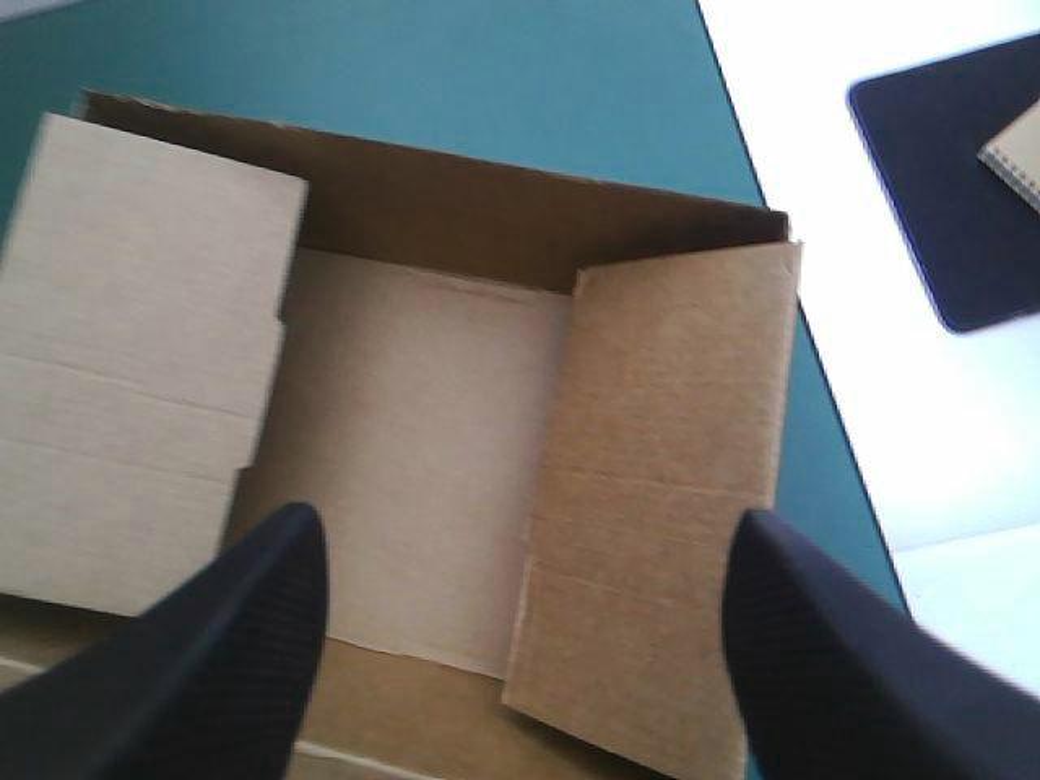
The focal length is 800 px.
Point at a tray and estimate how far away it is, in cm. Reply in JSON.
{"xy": [949, 192], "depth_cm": 44.2}
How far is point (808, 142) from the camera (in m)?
0.452
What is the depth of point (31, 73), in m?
0.449
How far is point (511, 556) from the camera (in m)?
0.356
